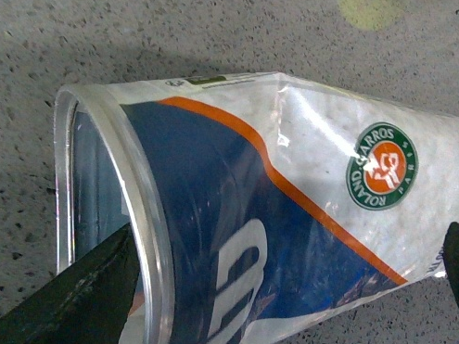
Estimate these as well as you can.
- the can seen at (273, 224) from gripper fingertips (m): 0.009
